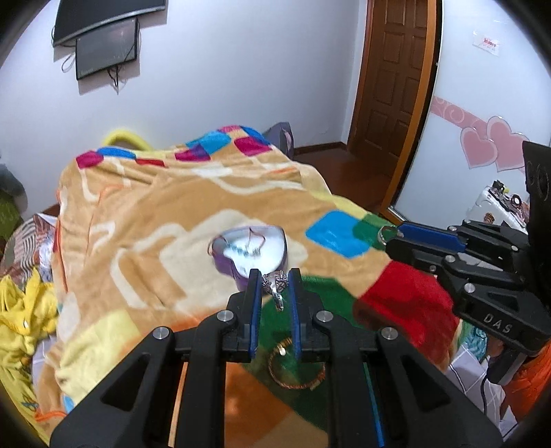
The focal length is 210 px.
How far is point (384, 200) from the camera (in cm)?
120.7
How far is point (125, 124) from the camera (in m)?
0.95
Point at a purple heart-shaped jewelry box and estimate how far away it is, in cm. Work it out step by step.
Position in the image: (238, 251)
Endpoints: (217, 269), (285, 235)
Apparent size = sqrt((285 - 217)^2 + (269 - 235)^2) = 76 px
Actual size ≈ 9.9 cm
Depth = focal length * actual size / apparent size = 210 * 9.9 / 76 = 27.4 cm
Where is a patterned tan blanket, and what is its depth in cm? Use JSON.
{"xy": [140, 216], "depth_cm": 30.6}
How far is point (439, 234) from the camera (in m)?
0.12
